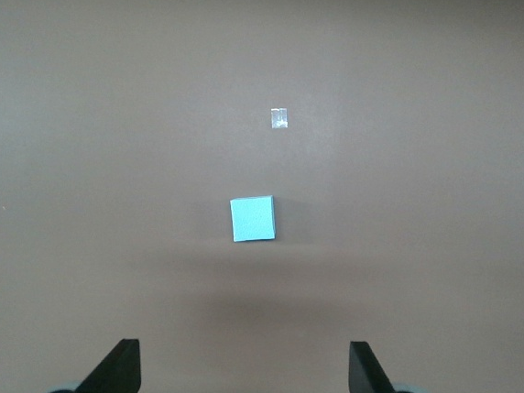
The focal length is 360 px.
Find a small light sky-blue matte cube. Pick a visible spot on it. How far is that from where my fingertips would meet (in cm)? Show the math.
Where the fingertips would meet: at (246, 348), depth: about 16.4 cm
Small light sky-blue matte cube: at (252, 213), depth: about 51.3 cm
Ahead = object depth - fingertip depth = 51.3 - 16.4 = 34.9 cm
Right of the fingertips: about -1.3 cm
Down from the fingertips: about -6.2 cm
Straight-line distance = sqrt(ahead^2 + right^2 + down^2) = sqrt(34.9^2 + (-1.3)^2 + (-6.2)^2) = 35.5 cm
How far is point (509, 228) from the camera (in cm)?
55.1
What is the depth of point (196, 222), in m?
0.570
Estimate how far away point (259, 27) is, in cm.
53.4
